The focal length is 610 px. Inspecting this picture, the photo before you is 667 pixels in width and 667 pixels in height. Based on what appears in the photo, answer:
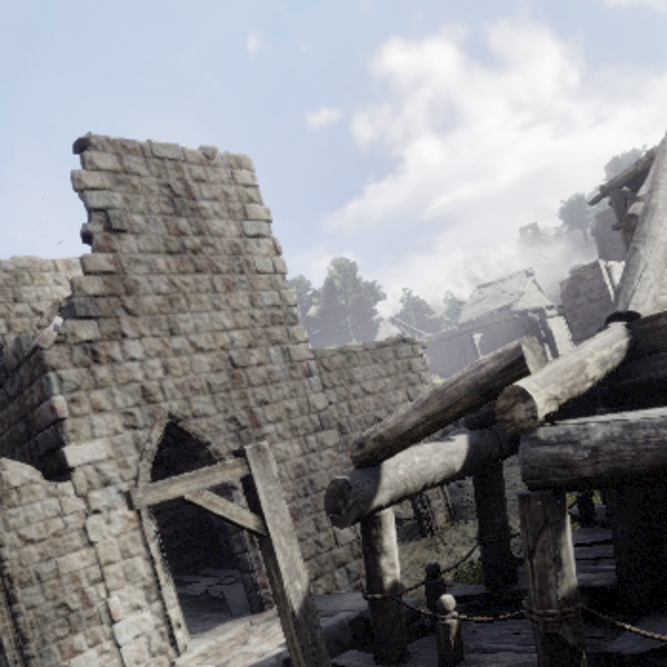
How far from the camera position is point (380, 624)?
6765 mm

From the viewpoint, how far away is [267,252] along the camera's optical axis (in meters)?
14.2

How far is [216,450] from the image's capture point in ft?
37.1

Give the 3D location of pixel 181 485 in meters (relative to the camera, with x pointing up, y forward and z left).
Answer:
(-1.44, 5.52, 1.44)

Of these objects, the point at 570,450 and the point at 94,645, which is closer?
the point at 570,450

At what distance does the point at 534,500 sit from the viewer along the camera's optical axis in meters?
5.23

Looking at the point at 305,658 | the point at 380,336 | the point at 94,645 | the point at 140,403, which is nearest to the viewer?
the point at 305,658

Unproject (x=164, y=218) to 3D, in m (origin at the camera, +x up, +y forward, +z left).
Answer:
(2.25, 12.51, 3.45)

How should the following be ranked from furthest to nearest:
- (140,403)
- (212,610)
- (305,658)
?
(212,610) → (140,403) → (305,658)

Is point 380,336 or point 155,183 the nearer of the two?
point 155,183

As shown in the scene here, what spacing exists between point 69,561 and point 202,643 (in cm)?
277

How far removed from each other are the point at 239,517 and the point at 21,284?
12.6 m

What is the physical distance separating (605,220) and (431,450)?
39864 mm

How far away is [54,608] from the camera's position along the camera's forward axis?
847 cm

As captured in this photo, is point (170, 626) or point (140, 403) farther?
point (140, 403)

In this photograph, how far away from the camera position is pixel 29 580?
8.40 meters

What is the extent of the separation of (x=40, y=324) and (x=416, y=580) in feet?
37.8

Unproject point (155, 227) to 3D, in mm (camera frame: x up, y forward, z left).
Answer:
(2023, 12262, 3577)

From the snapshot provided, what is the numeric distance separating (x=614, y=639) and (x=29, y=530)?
7.96 metres

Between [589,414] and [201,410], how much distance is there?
6949 millimetres

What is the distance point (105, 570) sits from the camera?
9.15m

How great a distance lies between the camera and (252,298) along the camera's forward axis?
1339cm

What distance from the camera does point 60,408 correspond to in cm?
956
